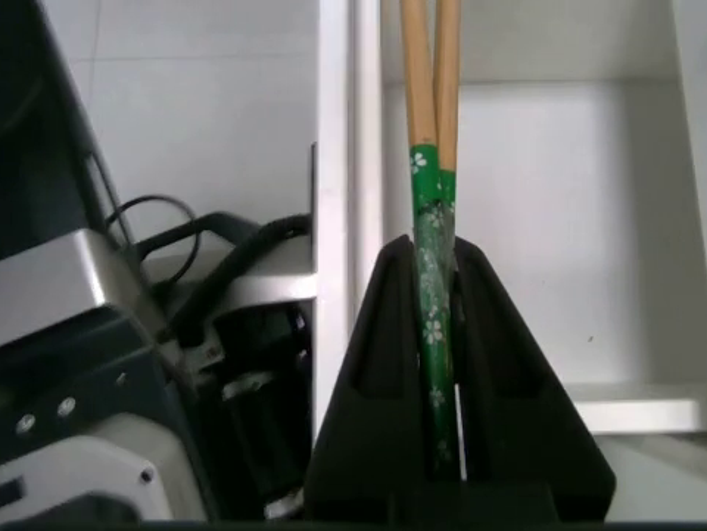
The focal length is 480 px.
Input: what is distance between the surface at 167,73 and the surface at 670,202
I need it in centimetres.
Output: 77.8 centimeters
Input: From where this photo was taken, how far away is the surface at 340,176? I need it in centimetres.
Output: 24.8 centimeters
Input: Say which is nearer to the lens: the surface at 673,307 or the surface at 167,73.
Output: The surface at 673,307
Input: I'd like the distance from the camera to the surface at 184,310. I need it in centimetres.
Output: 55.3 centimeters
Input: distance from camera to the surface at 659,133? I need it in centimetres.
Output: 39.0 centimeters
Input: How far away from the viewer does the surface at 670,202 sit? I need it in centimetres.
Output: 38.2 centimeters
